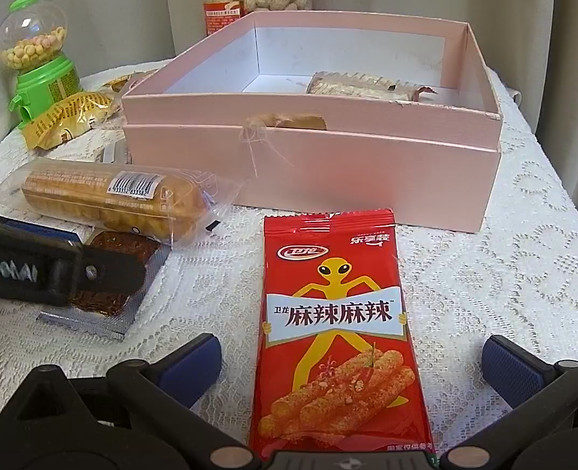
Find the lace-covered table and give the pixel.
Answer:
(534, 257)

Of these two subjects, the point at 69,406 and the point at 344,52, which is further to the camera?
the point at 344,52

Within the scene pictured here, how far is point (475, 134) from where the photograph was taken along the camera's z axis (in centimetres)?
15.8

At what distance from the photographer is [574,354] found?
0.430 feet

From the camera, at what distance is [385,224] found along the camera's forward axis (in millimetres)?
181

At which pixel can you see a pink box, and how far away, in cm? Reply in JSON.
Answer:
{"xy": [345, 171], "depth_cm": 18.9}

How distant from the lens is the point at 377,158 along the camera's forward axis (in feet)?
0.589

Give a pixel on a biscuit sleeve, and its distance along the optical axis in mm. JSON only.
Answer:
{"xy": [108, 198], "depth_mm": 195}

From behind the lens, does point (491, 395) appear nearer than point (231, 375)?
Yes

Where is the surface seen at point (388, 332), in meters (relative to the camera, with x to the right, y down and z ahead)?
(0.034, 0.034, 0.135)

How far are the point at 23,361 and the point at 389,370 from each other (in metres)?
0.168

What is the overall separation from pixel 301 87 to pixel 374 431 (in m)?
0.301

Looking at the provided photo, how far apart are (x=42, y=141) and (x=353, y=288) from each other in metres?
0.307

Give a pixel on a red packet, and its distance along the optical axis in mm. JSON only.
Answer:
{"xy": [340, 327], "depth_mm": 140}

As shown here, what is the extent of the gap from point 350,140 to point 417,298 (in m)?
0.077

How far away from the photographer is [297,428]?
114 millimetres

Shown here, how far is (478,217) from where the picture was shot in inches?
7.23

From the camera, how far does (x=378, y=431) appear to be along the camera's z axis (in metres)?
0.109

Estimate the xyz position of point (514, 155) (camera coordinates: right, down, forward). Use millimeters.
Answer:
(158, -58, 250)

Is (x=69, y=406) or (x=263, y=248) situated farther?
(x=263, y=248)

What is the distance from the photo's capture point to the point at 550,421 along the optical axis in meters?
0.057
